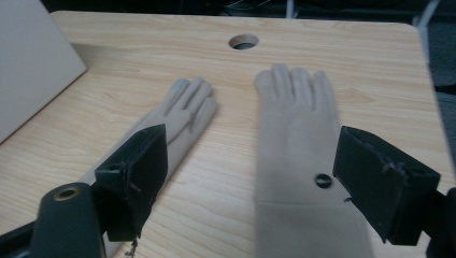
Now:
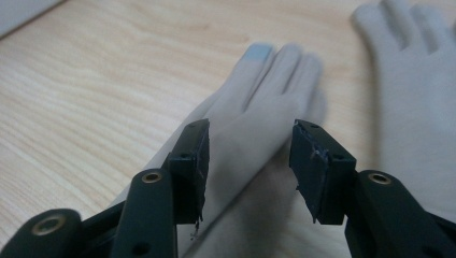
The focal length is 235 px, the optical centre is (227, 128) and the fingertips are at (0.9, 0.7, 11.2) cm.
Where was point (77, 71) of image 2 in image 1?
[69, 151]
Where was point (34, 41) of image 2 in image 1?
[36, 133]
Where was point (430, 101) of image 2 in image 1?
[287, 138]
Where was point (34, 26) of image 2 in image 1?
[34, 122]
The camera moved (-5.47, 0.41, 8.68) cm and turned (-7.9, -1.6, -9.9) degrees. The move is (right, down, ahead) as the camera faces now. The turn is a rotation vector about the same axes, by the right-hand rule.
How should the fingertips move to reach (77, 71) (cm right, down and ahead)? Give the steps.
Match in image 1: (69, 151)
Lens distortion: small
Without the rotation = (69, 151) rotated by (7.9, 1.6, 9.9) degrees = (79, 92)
Parallax in y = 92 - 71 = 21 px
Pixels from centre = 92 - 128 = -36 px
Depth = (focal length * move down - pixels from centre * move ahead) / parallax = (235 * 0.41 - (-36) * 8.68) / 21 = (96.35 - (-312.48)) / 21 = 408.83 / 21 = 19.5 cm
Right of the camera ≈ -12.6 cm
Down from the camera ≈ -4.8 cm
From the fingertips = (right, down, depth) - fingertips = (-12.6, -4.8, 19.5) - (0.9, 0.7, 11.2) = (-13.5, -5.5, 8.3) cm
Between the fingers? no
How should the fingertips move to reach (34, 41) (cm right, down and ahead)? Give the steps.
Match in image 1: (36, 133)
Lens distortion: small
Without the rotation = (36, 133) rotated by (7.9, 1.6, 9.9) degrees = (48, 69)
Parallax in y = 69 - 41 = 28 px
Pixels from centre = 69 - 128 = -59 px
Depth = (focal length * move down - pixels from centre * move ahead) / parallax = (235 * 0.41 - (-59) * 8.68) / 28 = (96.35 - (-512.12)) / 28 = 608.47 / 28 = 21.7 cm
Right of the camera ≈ -18.0 cm
Down from the camera ≈ -8.2 cm
From the fingertips = (right, down, depth) - fingertips = (-18.0, -8.2, 21.7) - (0.9, 0.7, 11.2) = (-18.9, -8.9, 10.5) cm
Between the fingers? no
